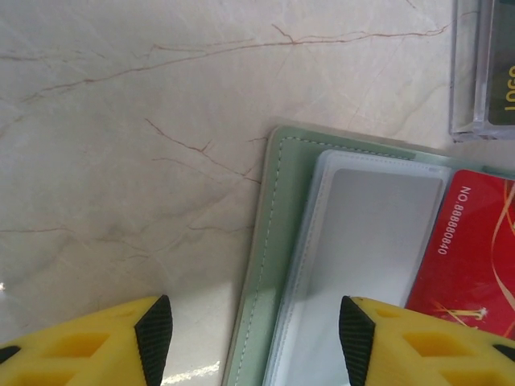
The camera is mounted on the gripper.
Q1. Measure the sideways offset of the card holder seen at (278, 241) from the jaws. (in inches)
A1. right 0.3 in

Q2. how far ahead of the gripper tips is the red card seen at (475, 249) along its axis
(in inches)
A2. 1.0 in

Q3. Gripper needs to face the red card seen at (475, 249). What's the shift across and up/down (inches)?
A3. right 3.2 in, then up 0.2 in

